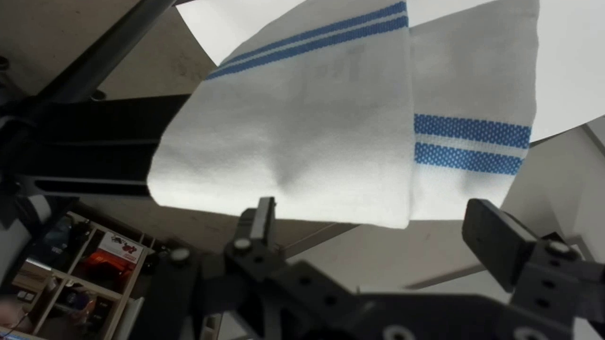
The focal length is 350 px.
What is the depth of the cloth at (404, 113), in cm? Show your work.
Physical size ≈ 19.6 cm
Edge pixels: (178, 113), (534, 113)
Size in the image = 534 − 178 = 356 px
Depth = focal length × physical size ÷ size in the image = 350 × 19.6 ÷ 356 = 19.3 cm
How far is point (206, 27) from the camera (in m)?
0.59
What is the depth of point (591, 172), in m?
1.14
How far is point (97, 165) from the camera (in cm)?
21.1
